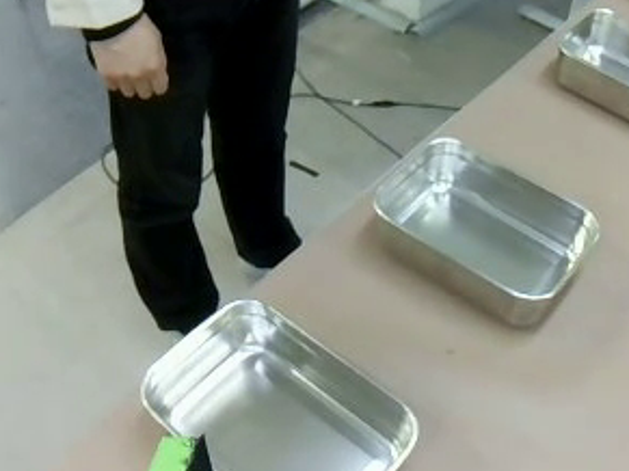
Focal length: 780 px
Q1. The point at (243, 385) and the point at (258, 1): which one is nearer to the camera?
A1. The point at (243, 385).

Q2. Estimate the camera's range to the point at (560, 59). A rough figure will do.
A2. 845 millimeters.

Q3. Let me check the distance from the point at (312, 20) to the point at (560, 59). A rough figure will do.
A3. 1757 millimeters.

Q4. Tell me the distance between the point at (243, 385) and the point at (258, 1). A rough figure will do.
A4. 716 millimeters.

